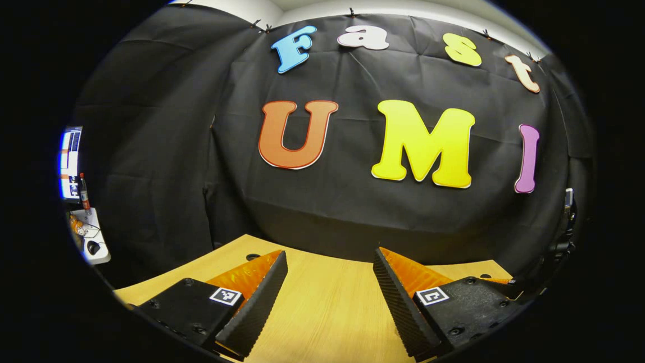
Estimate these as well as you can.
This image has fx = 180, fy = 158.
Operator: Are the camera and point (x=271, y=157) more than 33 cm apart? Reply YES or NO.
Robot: YES.
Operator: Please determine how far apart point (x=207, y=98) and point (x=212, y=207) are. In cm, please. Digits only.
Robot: 55.4
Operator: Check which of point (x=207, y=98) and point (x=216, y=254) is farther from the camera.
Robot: point (x=207, y=98)
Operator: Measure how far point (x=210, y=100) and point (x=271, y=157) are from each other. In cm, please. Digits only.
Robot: 45.8
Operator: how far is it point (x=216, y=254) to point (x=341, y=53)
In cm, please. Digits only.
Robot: 96.8
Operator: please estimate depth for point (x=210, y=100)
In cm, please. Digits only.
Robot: 62.4
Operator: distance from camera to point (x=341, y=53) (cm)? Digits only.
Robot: 57.3
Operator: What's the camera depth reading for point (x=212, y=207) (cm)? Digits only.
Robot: 67.7
